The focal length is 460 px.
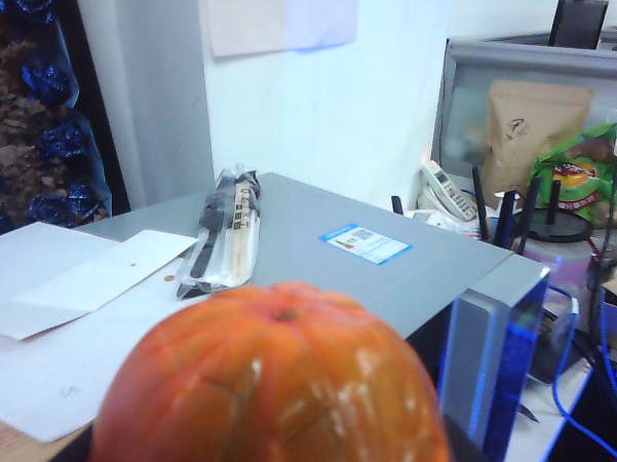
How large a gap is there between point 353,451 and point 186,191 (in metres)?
0.64

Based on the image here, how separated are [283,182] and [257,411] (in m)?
0.45

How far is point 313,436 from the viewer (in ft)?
0.22

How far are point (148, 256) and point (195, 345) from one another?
28.1 centimetres

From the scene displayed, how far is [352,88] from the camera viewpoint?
2.569 feet

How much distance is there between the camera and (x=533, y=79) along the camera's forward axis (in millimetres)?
1025

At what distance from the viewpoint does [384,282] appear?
323 mm

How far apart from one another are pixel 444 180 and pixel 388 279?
2.467ft

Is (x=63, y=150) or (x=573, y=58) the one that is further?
(x=573, y=58)

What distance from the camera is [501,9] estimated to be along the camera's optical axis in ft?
4.22

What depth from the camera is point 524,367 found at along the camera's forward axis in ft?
1.23

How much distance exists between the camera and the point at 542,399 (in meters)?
0.58

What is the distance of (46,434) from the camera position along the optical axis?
0.20m

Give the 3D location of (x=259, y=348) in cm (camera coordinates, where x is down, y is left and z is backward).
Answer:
(1.9, 0.8, -7.5)

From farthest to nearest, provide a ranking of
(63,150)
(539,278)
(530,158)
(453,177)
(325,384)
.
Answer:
(453,177), (530,158), (63,150), (539,278), (325,384)

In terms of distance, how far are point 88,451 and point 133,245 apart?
288 mm

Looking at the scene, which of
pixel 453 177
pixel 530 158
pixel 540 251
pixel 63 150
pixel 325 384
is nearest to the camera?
pixel 325 384

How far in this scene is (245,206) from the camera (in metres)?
0.40

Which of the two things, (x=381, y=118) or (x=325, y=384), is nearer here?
(x=325, y=384)

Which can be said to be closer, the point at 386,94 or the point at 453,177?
the point at 386,94

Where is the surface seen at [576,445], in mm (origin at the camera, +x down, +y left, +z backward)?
(322, -402, -688)

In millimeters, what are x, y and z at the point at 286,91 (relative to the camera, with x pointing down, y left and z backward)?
(-200, 31, -672)

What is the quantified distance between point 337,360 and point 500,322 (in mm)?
264
